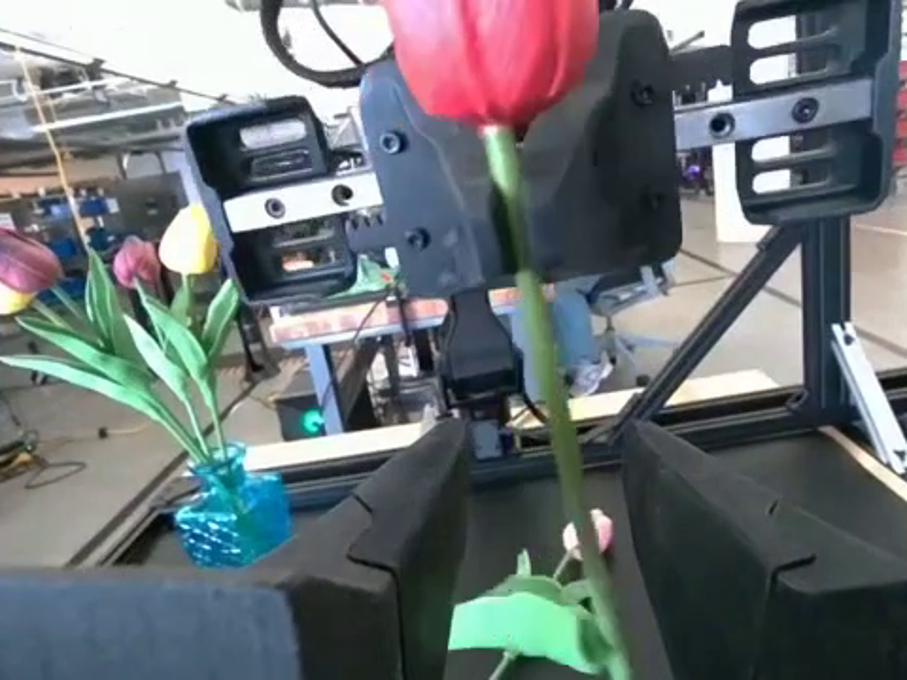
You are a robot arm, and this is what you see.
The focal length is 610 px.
[INFO] tool tip to the broad green leaf at (112, 367) along axis: 29.7 centimeters
[INFO] the broad green leaf at (112, 367) lateral side: left
